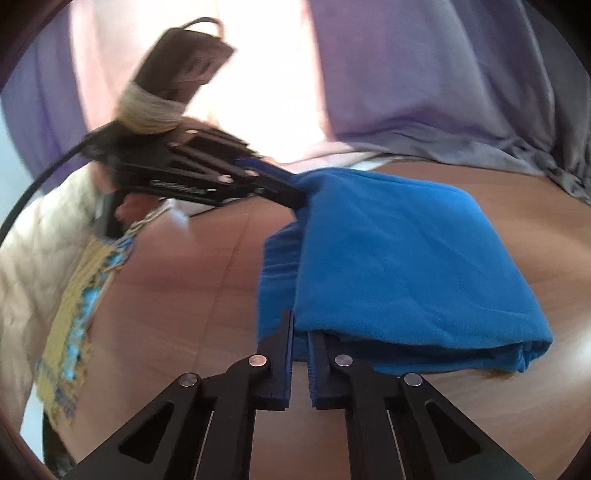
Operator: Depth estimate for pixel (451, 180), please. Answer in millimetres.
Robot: Estimated at 282mm.
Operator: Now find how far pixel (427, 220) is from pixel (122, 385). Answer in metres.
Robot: It's about 0.364m.
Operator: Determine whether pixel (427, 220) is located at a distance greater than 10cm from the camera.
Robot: Yes.
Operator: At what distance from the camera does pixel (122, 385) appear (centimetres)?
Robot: 18.4cm.
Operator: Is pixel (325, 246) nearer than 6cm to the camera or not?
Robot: No.
